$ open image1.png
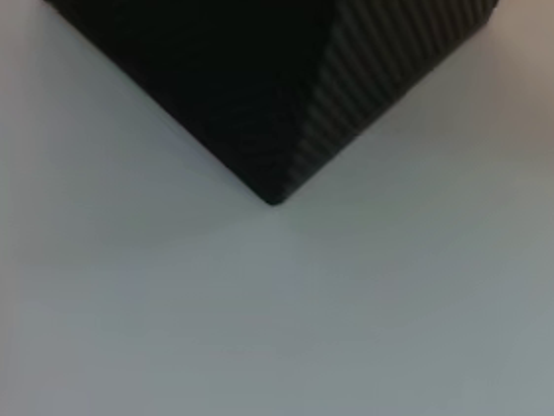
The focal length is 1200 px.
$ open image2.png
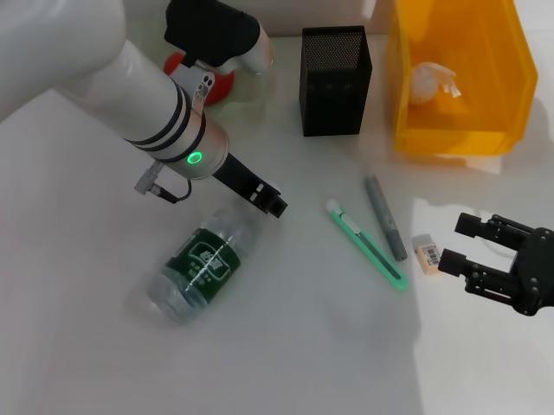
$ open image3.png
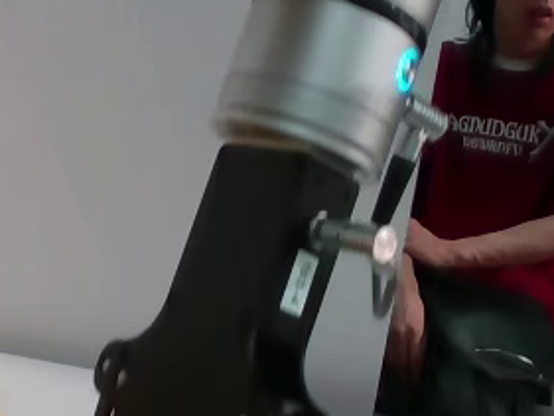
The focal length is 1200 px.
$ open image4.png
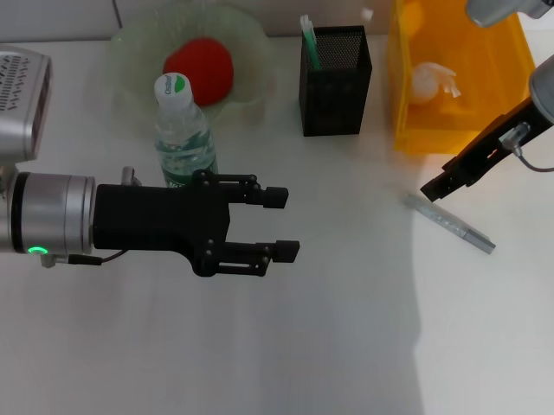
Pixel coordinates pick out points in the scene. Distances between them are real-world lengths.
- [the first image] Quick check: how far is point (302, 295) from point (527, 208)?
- Between point (302, 295) and point (527, 208), the distance is 2.1 inches.
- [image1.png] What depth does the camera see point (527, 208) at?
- The distance from the camera to point (527, 208) is 9.8 inches.
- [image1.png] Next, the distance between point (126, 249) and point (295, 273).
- The real-world distance between point (126, 249) and point (295, 273) is approximately 1.3 inches.
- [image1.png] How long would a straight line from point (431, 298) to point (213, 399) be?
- As the crow flies, point (431, 298) to point (213, 399) is 1.9 inches.
